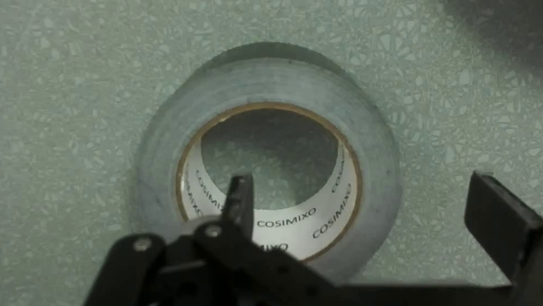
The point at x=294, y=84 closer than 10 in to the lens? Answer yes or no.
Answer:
Yes
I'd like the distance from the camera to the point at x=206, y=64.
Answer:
20.2 cm
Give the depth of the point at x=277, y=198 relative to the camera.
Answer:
23.5 cm
